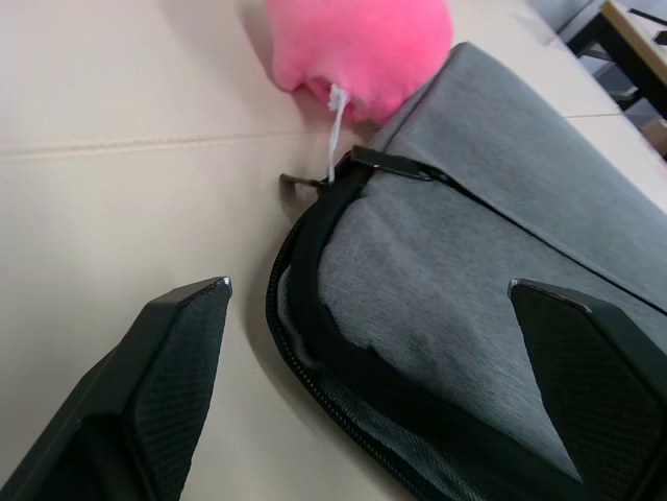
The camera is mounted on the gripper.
Compare the depth of the point at (354, 243) and the point at (319, 468). Which is farther?
the point at (354, 243)
nearer the camera? the point at (344, 480) or the point at (423, 234)
the point at (344, 480)
Give the 3D distance separating the point at (533, 337) and the point at (445, 356). A rough figure will do.
~3cm
Am I right that the point at (533, 337) is closer to the camera than the point at (252, 326), or not? Reply YES or NO.
YES
How far back from the lens is the point at (445, 356)? A rough figure will do.
~12cm
